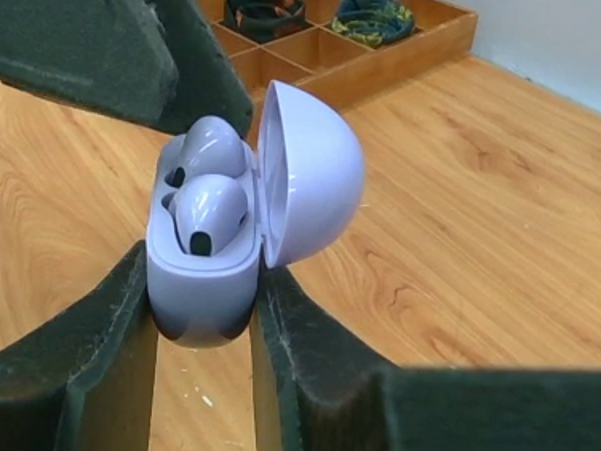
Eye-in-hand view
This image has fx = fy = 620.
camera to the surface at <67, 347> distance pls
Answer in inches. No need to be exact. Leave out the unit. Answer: 3
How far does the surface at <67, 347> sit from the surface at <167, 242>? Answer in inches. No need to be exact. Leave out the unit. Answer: 1
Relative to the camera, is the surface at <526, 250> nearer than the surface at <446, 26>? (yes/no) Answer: yes
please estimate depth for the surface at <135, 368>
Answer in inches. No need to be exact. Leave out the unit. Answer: 4
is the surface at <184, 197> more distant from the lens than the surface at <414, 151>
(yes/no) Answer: no
